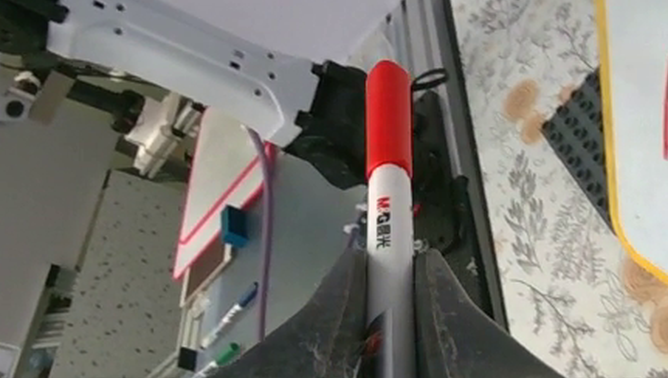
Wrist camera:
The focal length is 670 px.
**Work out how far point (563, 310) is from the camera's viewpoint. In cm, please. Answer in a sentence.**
Seen from the camera, point (563, 310) lies at a depth of 43.6 centimetres.

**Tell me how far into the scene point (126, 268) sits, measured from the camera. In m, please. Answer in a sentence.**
The distance between the lens and point (126, 268) is 2.525 metres.

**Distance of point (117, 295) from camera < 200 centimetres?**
No

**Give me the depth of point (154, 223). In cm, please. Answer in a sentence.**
Relative to the camera, point (154, 223) sits at a depth of 268.7 centimetres.

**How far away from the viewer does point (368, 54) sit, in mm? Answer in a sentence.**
Point (368, 54) lies at roughly 869 millimetres from the camera.

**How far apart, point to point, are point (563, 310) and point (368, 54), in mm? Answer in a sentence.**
Taking depth into account, point (563, 310) and point (368, 54) are 514 millimetres apart.

